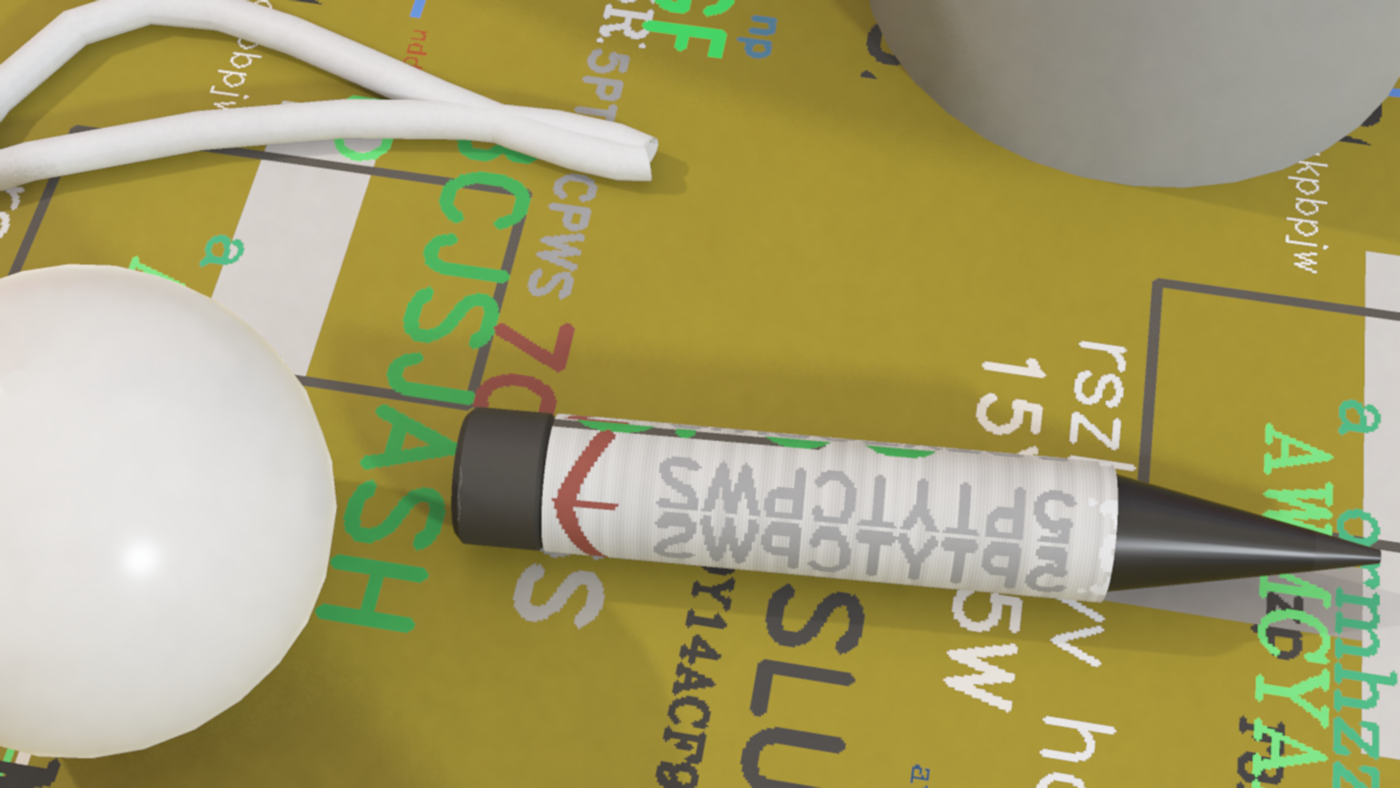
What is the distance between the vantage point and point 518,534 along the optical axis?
0.828 ft

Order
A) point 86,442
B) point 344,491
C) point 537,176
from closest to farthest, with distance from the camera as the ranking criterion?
point 86,442, point 344,491, point 537,176

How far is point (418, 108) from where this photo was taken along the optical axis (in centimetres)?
29.4

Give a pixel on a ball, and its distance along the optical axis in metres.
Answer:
(146, 510), 0.210 metres

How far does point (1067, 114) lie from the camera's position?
0.932 feet

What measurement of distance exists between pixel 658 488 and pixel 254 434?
53mm

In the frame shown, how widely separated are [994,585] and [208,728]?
0.326 feet

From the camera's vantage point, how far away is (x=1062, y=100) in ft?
0.926

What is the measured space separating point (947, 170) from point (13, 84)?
5.44 inches

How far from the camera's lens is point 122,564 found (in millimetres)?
209

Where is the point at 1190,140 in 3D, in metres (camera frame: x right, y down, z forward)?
(0.069, -0.036, 0.284)

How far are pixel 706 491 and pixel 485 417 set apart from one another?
3.0 cm

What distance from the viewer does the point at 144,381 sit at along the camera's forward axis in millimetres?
213

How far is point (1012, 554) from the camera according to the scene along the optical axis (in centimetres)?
24.7

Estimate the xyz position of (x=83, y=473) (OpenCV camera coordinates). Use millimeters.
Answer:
(-63, 8, 208)

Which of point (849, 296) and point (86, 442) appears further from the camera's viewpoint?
point (849, 296)

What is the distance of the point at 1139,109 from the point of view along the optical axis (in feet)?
0.915

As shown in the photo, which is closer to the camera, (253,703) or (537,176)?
(253,703)
